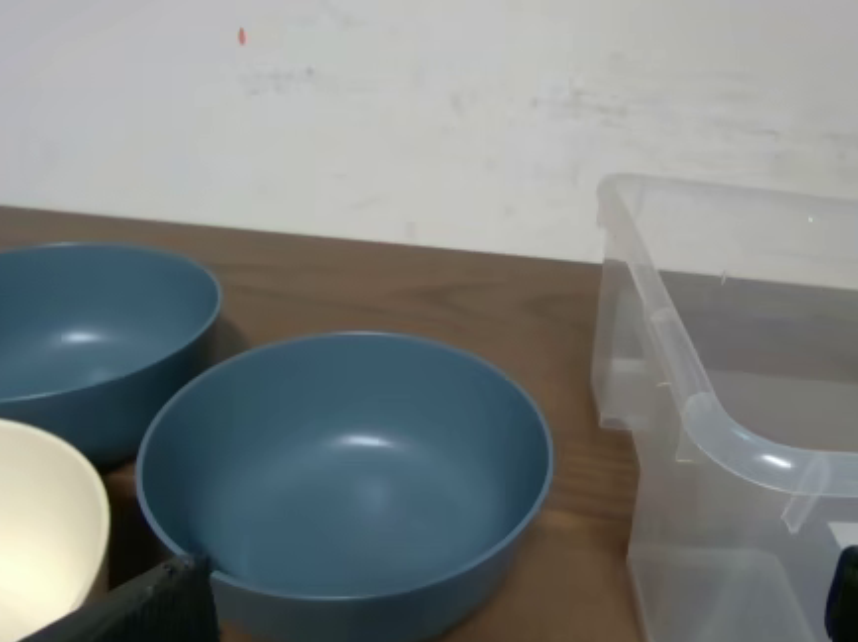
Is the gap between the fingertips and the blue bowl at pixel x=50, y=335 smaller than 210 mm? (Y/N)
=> N.
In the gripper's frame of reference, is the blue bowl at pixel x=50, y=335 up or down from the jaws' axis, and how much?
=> Down: 90 mm.
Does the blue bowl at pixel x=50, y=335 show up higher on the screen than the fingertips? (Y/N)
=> Y.
